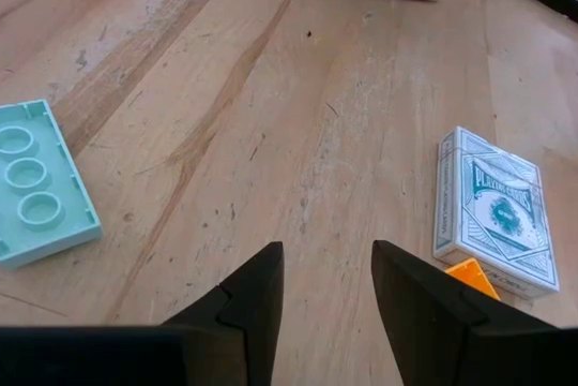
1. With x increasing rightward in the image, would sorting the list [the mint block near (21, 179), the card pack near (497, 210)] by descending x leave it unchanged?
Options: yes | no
no
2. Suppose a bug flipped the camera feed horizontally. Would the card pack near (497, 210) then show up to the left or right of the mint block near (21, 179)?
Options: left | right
left
